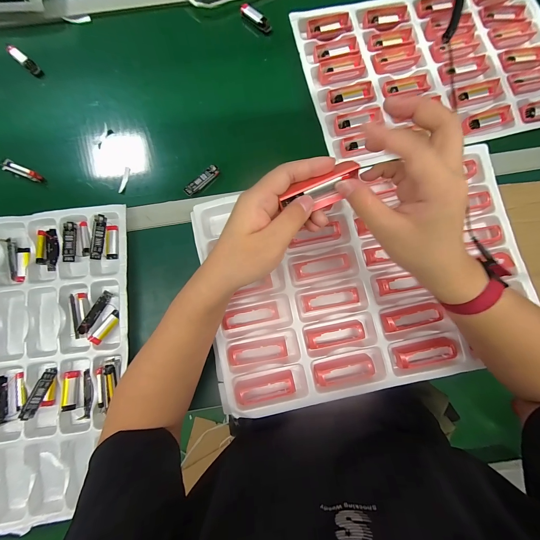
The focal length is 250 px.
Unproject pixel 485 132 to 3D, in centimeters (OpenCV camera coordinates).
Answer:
(38.6, -24.7, 45.0)

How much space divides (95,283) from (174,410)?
9.24 inches

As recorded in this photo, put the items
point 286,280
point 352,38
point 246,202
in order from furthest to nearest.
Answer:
point 352,38
point 286,280
point 246,202

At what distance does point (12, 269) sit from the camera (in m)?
0.41

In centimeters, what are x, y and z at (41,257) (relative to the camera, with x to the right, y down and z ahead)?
(-36.5, -1.9, 40.0)

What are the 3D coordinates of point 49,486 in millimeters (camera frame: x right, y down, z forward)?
(-331, 324, 375)

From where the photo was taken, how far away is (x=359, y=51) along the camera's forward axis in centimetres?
45.8

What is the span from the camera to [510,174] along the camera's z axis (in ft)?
1.82

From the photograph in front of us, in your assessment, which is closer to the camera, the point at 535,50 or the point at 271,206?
the point at 271,206

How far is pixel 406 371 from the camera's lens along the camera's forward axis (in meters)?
0.35

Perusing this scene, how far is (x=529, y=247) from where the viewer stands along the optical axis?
46.1 centimetres

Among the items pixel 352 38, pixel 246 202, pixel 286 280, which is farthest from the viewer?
pixel 352 38

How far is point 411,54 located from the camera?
18.26 inches

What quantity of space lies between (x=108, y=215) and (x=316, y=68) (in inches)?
17.49

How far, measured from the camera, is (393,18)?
47.7cm

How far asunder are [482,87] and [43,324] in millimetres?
842

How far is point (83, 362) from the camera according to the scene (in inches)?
15.67

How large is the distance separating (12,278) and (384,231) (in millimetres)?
553

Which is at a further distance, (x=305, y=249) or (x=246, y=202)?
(x=305, y=249)

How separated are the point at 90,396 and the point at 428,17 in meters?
0.89

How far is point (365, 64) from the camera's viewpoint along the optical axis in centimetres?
45.4

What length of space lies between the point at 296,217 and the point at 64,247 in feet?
1.29

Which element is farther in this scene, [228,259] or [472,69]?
[472,69]
